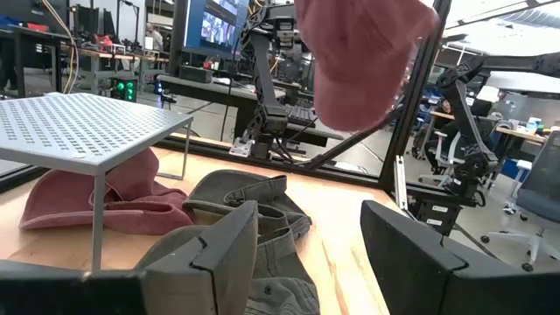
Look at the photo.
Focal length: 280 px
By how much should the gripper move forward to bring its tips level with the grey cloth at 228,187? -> Approx. 377mm.
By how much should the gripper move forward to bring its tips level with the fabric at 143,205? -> Approx. 236mm.
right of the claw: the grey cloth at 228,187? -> No.
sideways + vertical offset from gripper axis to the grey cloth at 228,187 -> Left by 110mm; down by 170mm.
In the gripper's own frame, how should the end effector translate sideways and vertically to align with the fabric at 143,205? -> Left by 196mm; down by 129mm.
